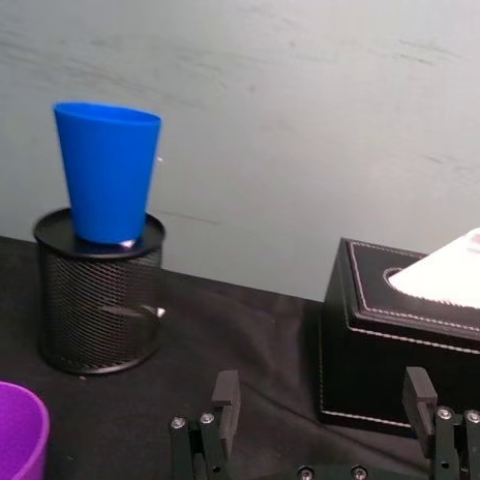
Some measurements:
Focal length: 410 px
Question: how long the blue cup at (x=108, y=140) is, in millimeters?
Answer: 96 millimeters.

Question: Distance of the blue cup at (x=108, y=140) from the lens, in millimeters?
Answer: 234 millimeters.

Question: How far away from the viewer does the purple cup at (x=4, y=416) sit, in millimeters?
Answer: 174 millimeters.

